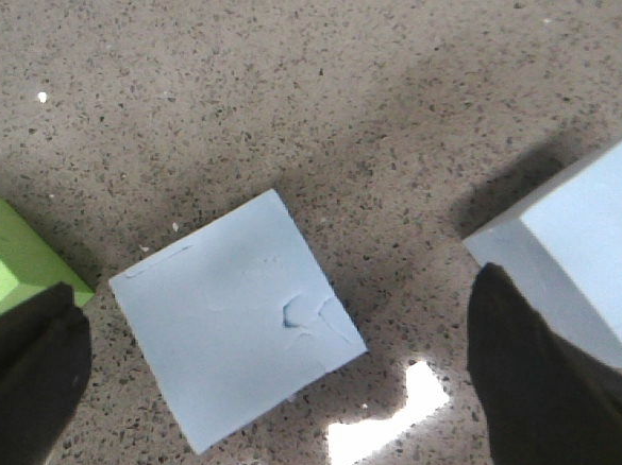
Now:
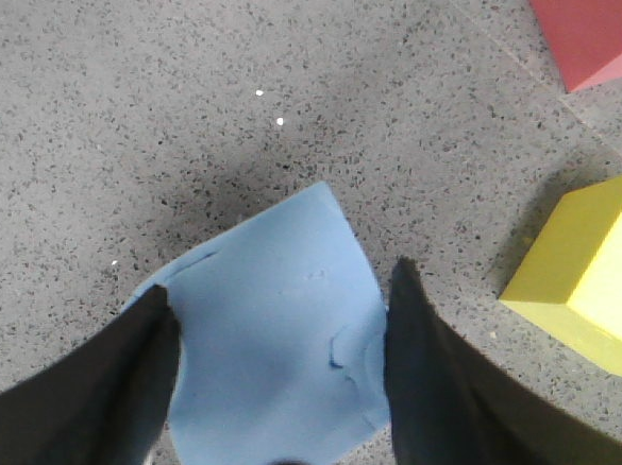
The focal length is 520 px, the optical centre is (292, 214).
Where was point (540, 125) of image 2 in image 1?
out of view
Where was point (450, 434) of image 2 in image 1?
on the gripper
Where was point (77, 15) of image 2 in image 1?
out of view
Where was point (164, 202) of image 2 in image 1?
[433, 107]
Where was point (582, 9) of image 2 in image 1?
out of view
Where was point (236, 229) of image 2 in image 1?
moved
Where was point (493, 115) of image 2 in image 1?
out of view
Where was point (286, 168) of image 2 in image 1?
[569, 100]
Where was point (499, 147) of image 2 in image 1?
out of view
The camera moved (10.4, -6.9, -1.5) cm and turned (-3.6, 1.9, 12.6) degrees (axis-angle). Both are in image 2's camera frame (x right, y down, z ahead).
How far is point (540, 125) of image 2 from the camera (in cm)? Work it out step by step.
Same point in image 1: out of view, so can't triangulate
Depth by eye ≈ 25.2 cm
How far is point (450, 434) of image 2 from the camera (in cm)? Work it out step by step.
Same point in image 1: it moves with the camera, so can't triangulate
Depth by eye ≈ 8.3 cm
